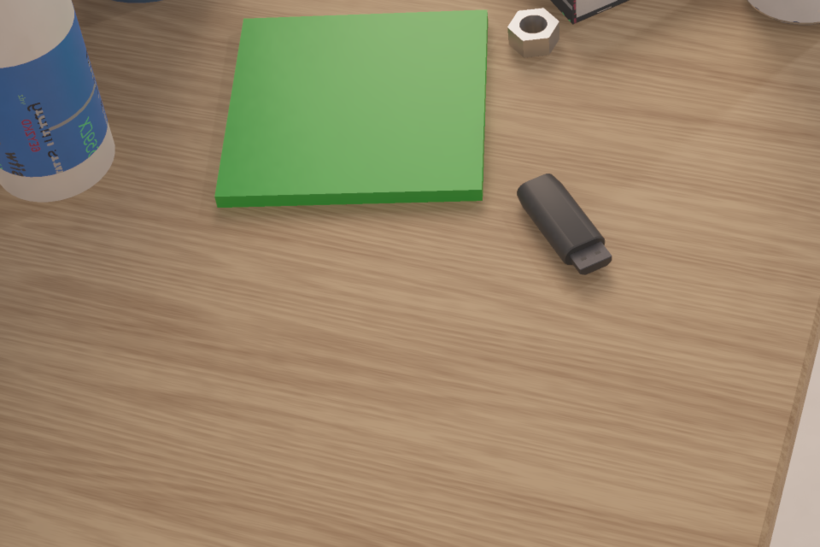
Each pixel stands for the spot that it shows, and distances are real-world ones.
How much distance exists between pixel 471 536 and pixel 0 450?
0.18 meters

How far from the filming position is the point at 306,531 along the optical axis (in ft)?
2.07

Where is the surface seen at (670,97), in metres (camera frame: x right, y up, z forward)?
(0.109, 0.074, 0.755)

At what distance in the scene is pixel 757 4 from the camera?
2.550 feet

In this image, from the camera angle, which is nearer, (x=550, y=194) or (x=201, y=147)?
(x=550, y=194)

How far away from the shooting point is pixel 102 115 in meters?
0.74

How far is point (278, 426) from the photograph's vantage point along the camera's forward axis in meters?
0.66

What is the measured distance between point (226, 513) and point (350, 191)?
0.500ft

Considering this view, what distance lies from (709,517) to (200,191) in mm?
254

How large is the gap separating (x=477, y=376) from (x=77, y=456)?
0.15 m

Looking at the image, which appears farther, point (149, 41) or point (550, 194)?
point (149, 41)

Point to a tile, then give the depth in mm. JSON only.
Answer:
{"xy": [357, 110], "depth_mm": 758}

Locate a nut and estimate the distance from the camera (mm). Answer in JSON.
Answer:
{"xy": [530, 25], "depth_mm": 786}

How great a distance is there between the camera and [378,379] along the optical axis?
0.67 metres

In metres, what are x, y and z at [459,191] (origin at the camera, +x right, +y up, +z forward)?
(0.020, 0.033, 0.723)

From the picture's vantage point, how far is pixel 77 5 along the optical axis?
2.721 ft

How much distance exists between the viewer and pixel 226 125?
759 millimetres

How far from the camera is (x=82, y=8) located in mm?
827

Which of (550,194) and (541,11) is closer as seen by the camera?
(550,194)
